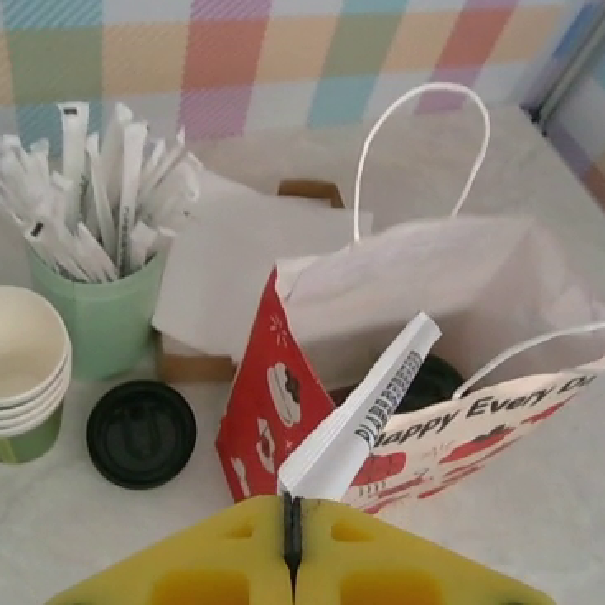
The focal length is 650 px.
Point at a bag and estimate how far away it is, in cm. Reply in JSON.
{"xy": [521, 322], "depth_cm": 49.1}
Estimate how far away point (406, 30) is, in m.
0.785
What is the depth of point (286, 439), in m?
0.413
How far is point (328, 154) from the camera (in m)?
0.835
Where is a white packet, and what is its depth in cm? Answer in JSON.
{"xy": [323, 465], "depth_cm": 12.3}
